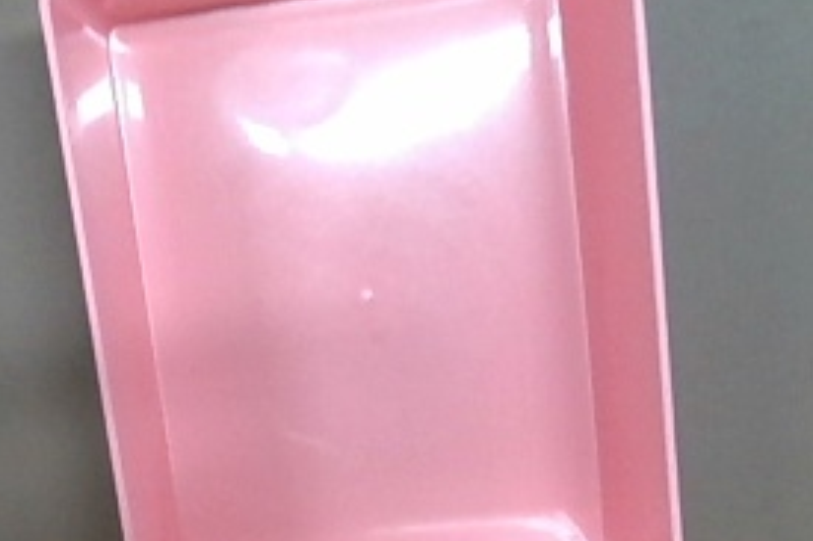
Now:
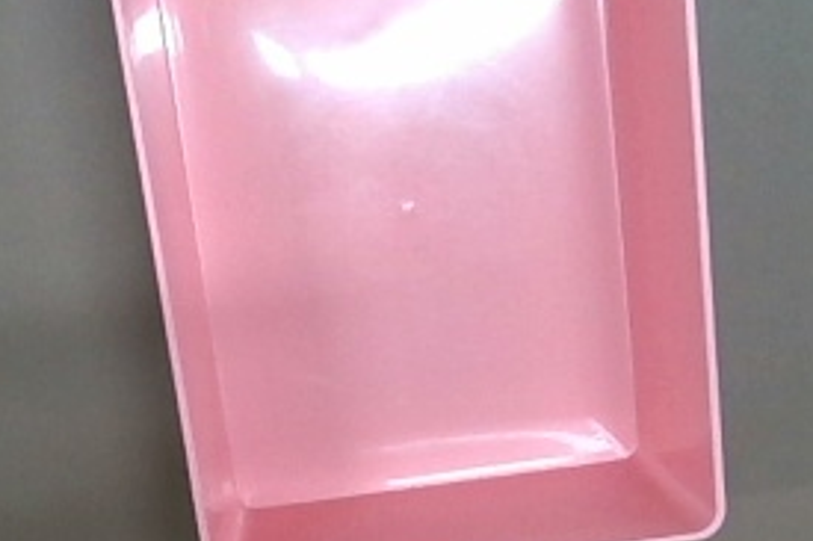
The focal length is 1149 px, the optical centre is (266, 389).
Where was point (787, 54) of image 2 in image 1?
[754, 145]
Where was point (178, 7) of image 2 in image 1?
[132, 91]
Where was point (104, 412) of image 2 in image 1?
[53, 500]
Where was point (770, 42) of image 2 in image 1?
[736, 133]
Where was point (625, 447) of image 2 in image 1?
out of view
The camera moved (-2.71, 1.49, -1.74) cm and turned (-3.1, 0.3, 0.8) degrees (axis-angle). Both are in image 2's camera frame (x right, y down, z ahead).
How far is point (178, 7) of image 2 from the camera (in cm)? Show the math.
In image 1: (132, 91)
Lens distortion: small
With the camera's turn undone = (132, 91) rotated by (3.1, -0.3, -0.8) degrees = (119, 25)
Parallax in x = 119 - 178 = -59 px
Pixels from centre = 119 - 266 = -147 px
Depth = (focal length * move right - pixels from centre * move ahead) / parallax = (1149 * (-2.71) - (-147) * (-1.74)) / (-59) = (-3113.79 - 255.78) / (-59) = -3369.57 / (-59) = 57.1 cm
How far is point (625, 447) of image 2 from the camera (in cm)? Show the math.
In image 1: out of view, so can't triangulate
Depth by eye ~ 61.8 cm
